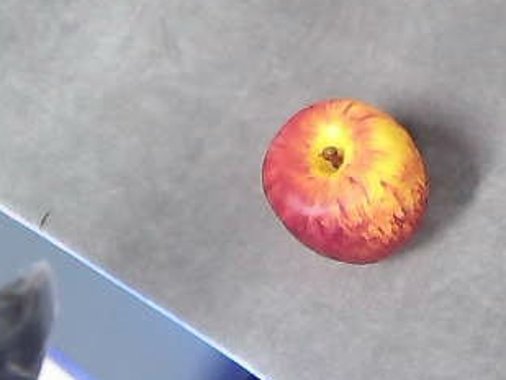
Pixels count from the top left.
Looking at the picture, what's the actual width of the apple seen at 344,174? Give it in centimeters.

7.6

What is the distance between the camera and the apple seen at 344,174? Give it in centimeters.

31.2

